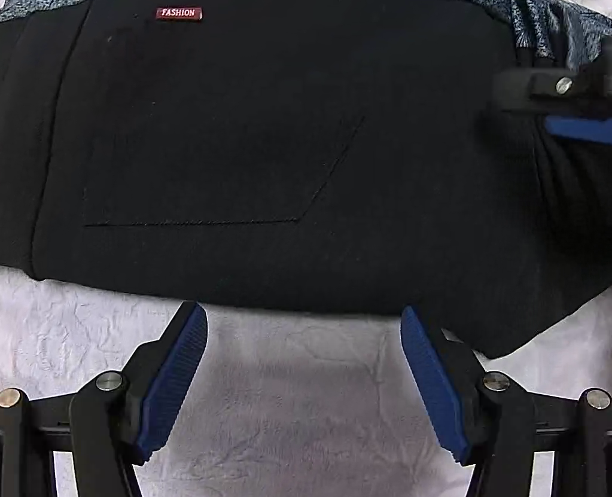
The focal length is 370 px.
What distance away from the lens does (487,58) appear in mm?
150

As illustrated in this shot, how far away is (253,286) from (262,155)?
0.051 metres

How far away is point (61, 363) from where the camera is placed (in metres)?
0.137

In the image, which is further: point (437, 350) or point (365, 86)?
point (365, 86)

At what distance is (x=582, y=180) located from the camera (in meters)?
0.141

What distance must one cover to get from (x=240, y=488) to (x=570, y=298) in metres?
0.176

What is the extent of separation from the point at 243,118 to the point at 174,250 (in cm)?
6.0

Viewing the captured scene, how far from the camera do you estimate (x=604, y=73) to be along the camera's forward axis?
0.082 meters

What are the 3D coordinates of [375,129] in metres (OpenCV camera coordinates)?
(0.029, -0.049, 0.145)

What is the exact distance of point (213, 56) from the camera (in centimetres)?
14.5

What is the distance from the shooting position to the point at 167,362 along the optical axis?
89 mm

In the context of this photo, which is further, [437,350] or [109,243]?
[109,243]

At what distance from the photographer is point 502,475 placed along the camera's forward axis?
5.2cm

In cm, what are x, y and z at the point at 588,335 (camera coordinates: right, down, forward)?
(14.4, 4.9, 14.5)

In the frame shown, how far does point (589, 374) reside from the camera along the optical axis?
14.4 centimetres

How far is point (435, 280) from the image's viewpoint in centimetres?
14.2

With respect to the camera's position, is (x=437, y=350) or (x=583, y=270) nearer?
(x=437, y=350)

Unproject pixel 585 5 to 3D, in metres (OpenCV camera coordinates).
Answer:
(0.197, -0.161, 0.157)

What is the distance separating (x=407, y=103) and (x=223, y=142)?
0.080 meters

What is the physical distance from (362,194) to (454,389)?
85 millimetres

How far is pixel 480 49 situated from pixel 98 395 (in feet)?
0.674
